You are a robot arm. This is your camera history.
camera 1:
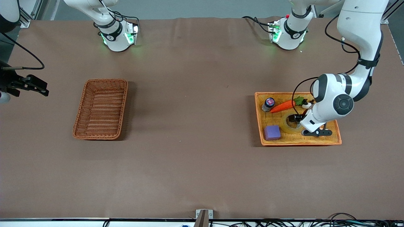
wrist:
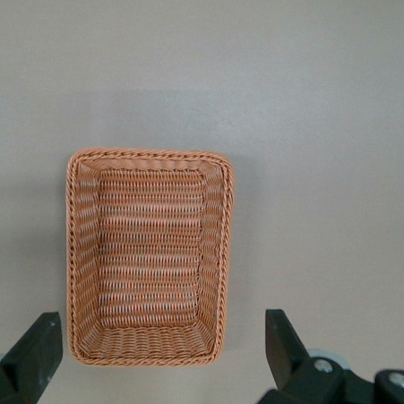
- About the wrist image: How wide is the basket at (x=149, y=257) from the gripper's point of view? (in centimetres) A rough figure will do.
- My estimate is 24 cm.
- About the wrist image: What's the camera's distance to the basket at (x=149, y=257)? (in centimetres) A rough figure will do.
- The depth is 58 cm.
